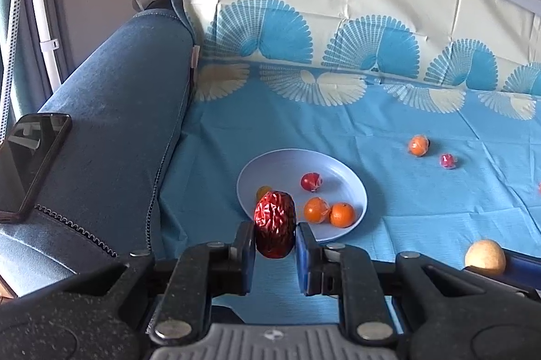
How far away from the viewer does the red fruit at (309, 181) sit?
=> 0.529 metres
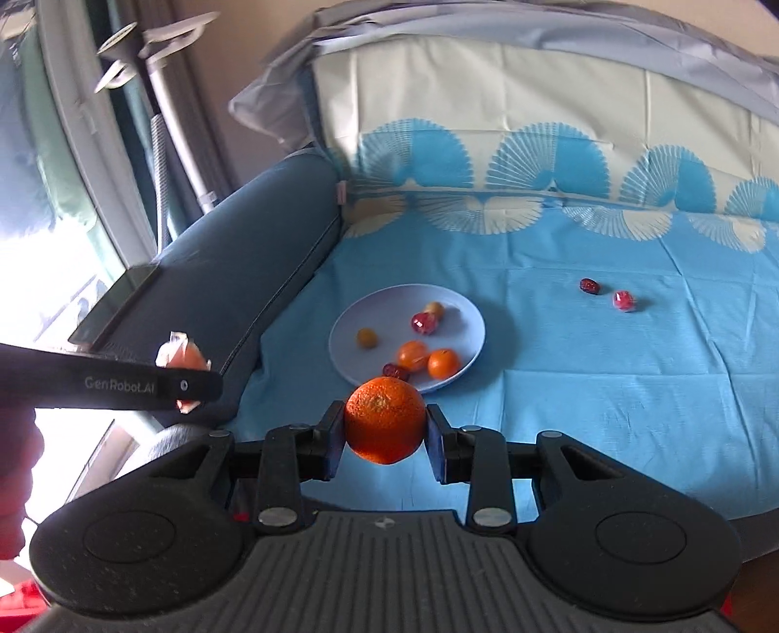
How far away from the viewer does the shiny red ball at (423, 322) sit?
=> 0.466 metres
